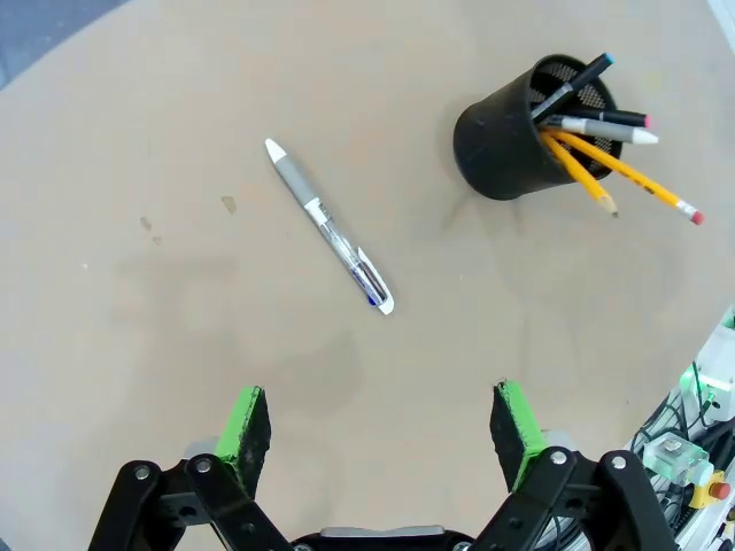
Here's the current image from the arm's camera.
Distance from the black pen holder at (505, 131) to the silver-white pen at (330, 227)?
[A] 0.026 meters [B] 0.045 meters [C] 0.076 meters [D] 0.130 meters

D

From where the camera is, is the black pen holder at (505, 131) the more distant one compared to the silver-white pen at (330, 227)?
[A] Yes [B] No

B

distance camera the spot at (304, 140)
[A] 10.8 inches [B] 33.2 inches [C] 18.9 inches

A

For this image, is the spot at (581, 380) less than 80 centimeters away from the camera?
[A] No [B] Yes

B

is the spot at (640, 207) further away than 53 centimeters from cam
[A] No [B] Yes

A

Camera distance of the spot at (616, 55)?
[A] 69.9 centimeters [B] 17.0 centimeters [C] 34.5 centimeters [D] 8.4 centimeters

C

